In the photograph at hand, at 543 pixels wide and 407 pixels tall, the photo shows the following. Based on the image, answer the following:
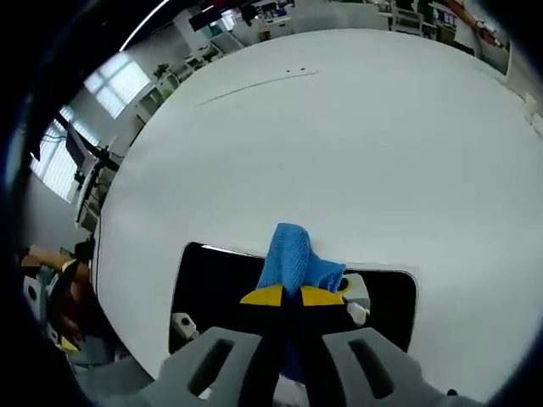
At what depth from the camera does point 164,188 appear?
248 mm

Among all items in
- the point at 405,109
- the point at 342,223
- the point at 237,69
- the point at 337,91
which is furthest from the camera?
the point at 237,69

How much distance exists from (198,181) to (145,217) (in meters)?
0.13

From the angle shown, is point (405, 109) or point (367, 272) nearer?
point (367, 272)

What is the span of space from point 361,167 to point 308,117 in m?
0.10

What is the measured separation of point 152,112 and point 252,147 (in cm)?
487.7

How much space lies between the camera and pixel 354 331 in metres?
0.06

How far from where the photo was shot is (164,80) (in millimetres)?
2361

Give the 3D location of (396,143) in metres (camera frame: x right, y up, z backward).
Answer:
(0.121, 0.066, -0.150)

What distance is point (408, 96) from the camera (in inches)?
6.97

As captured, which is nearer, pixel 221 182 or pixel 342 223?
pixel 342 223

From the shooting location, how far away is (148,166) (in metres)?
0.33

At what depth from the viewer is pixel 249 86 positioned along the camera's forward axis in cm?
31.7

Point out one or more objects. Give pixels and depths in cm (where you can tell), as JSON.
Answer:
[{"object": "blue cleaning cloth", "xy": [293, 263], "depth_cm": 10.4}, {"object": "flat rectangular mirror", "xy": [216, 288]}, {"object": "wide white table", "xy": [356, 144], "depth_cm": 16.4}]

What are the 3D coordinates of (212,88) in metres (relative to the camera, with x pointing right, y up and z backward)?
(-0.195, 0.339, -0.404)

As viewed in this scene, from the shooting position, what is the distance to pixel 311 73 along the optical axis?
0.883ft

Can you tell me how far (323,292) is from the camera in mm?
91

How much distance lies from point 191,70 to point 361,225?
391.9cm
